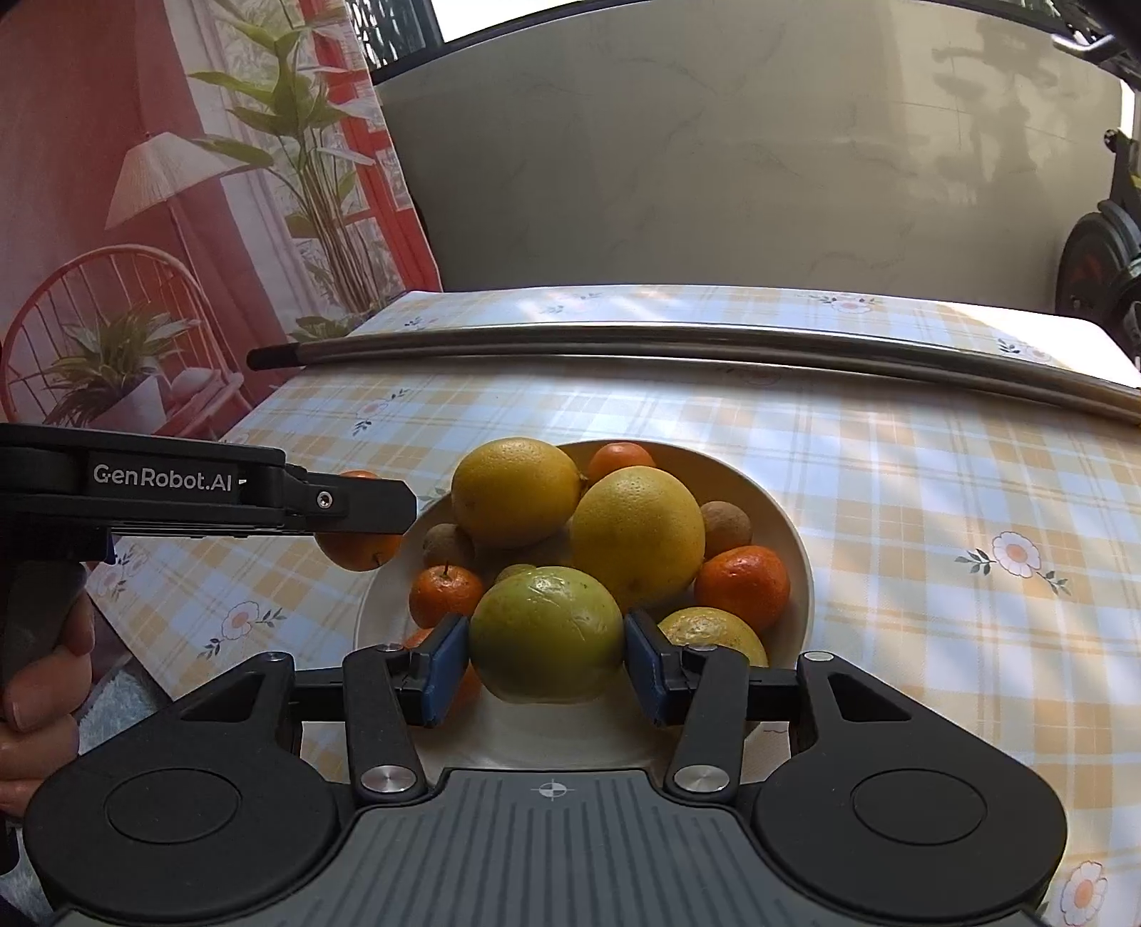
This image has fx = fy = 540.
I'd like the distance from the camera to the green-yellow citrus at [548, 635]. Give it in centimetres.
Around 11.8 centimetres.
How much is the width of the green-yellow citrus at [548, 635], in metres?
Around 0.037 metres.
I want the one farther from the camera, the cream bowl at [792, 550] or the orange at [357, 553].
The cream bowl.
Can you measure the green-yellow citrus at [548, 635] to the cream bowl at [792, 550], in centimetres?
Around 13.6 centimetres.
